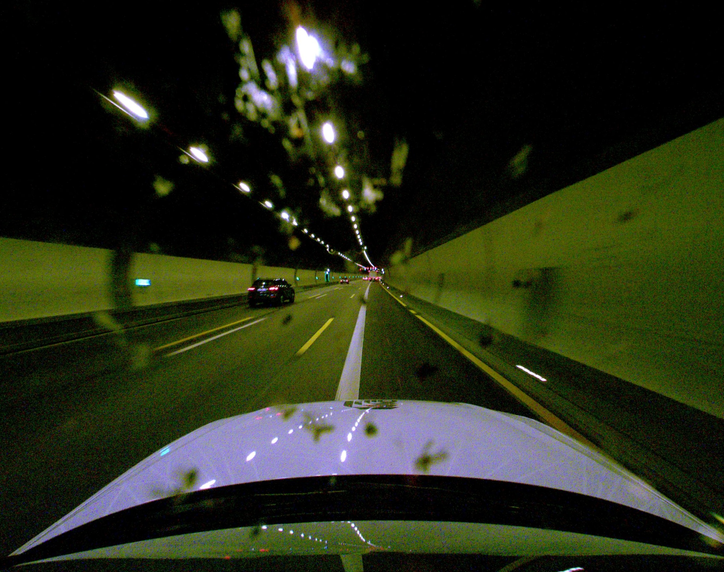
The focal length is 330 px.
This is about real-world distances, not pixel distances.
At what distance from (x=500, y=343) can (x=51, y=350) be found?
32.6 ft

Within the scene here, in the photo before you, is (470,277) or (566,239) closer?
(566,239)

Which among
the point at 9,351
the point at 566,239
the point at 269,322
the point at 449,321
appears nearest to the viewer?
the point at 566,239

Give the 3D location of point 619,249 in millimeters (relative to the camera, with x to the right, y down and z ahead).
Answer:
(3802, -542, 4756)

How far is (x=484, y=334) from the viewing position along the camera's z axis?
7.99m

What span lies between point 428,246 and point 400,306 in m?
4.19

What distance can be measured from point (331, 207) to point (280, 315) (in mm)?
19229

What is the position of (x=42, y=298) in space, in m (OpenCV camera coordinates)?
(-12.72, 0.48, 13.25)

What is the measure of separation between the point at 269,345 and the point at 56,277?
12.5 m

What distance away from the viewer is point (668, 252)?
3979 mm

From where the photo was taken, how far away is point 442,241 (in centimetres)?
1530

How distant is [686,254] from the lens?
376 centimetres

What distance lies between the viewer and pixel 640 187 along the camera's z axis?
425 centimetres

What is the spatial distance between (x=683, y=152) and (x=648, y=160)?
0.46 metres

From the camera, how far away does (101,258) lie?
15999 millimetres

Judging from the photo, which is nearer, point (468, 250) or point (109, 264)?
point (468, 250)

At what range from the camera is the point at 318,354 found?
6775mm

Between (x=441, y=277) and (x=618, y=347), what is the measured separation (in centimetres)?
1223

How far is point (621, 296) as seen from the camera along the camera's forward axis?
471 cm

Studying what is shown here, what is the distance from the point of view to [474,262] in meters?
11.3

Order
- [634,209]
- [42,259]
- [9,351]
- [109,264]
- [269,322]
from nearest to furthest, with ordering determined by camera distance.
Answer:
[634,209] < [9,351] < [269,322] < [42,259] < [109,264]

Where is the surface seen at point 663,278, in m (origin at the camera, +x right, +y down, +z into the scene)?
(3.80, -0.10, 4.07)
